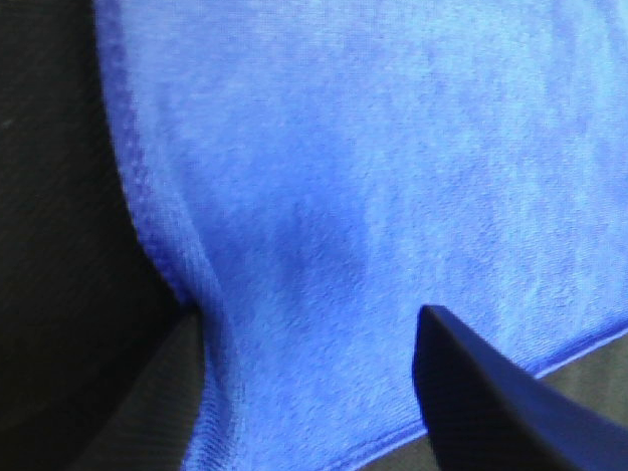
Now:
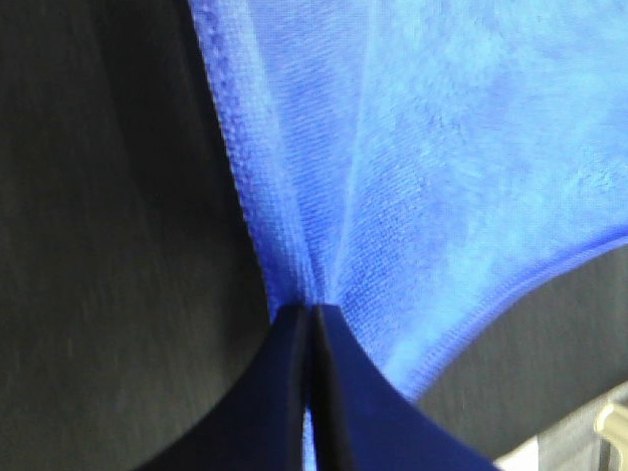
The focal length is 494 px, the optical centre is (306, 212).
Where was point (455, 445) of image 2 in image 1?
on the gripper
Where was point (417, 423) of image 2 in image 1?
on the gripper
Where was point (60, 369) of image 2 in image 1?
out of view
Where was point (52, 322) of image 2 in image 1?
out of view
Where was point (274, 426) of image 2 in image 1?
on the gripper
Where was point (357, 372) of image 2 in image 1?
on the gripper
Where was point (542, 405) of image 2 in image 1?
out of view
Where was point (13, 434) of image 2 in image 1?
out of view
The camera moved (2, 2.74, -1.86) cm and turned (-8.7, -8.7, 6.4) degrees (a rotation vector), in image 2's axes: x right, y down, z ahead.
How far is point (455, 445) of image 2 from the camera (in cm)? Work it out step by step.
In image 1: it moves with the camera, so can't triangulate
Depth ≈ 6.6 cm
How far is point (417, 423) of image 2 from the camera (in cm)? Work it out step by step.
In image 1: it moves with the camera, so can't triangulate
Depth ≈ 7.2 cm
